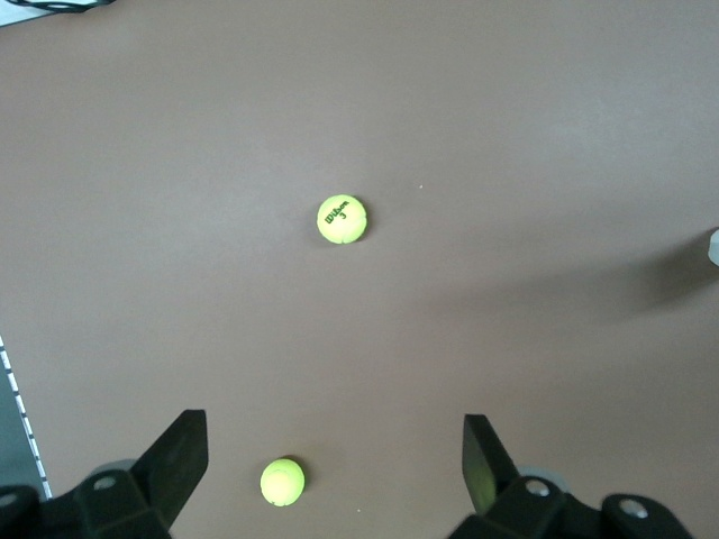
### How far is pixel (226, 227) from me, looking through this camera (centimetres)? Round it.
Approx. 66 centimetres

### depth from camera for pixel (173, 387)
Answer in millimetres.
Approx. 701 millimetres

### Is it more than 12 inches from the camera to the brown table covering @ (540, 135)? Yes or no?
Yes

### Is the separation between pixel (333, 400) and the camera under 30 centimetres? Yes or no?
No

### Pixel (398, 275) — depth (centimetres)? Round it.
Approx. 65 centimetres

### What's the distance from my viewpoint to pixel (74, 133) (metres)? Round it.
Approx. 0.65 metres

